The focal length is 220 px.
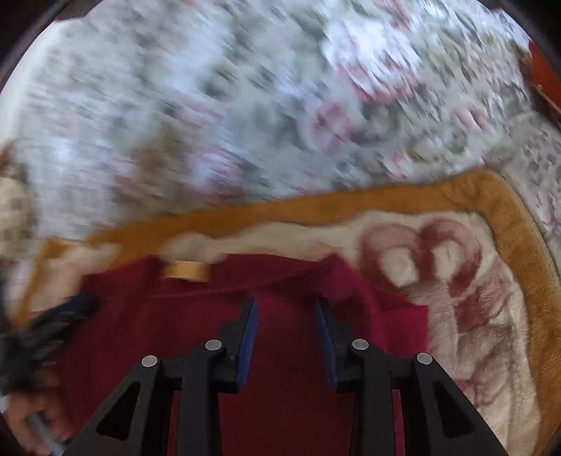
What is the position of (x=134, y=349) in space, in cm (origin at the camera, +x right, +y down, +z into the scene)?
(-13.2, 9.0, 14.6)

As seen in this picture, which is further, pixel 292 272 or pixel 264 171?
pixel 264 171

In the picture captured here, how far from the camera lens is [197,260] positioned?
0.721ft

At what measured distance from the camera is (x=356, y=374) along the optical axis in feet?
0.215

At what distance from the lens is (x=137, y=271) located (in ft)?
0.688

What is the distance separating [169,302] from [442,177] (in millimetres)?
345

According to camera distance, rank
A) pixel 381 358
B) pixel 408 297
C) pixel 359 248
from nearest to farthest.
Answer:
1. pixel 381 358
2. pixel 408 297
3. pixel 359 248

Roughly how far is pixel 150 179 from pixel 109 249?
14.6 cm

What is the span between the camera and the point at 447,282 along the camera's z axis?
0.455ft

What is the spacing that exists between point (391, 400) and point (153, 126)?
1.130 ft

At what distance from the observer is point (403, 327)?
116mm

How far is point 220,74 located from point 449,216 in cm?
30.8

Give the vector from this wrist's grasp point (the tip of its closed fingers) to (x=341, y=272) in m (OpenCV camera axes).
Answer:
(0.041, -0.020, 0.020)

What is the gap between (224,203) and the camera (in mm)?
280

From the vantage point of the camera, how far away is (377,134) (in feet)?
0.665

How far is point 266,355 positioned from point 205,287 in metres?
0.084

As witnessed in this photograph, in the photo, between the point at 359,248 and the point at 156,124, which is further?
the point at 156,124

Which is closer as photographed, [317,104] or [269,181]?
[317,104]

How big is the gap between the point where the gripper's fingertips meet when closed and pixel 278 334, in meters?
0.024

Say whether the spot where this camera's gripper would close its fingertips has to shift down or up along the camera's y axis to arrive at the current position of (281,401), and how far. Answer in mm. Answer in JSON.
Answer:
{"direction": "down", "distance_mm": 59}

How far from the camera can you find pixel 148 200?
0.928ft

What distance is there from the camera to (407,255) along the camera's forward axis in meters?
0.166

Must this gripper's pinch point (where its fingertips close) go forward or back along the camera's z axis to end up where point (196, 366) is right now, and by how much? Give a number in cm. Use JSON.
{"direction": "back", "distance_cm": 6.5}

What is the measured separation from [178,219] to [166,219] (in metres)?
0.027

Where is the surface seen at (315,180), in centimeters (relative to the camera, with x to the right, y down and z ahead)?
(4.0, -8.2, 25.0)

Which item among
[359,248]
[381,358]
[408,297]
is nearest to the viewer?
[381,358]

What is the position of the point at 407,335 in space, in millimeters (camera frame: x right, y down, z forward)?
(79, 54, 111)
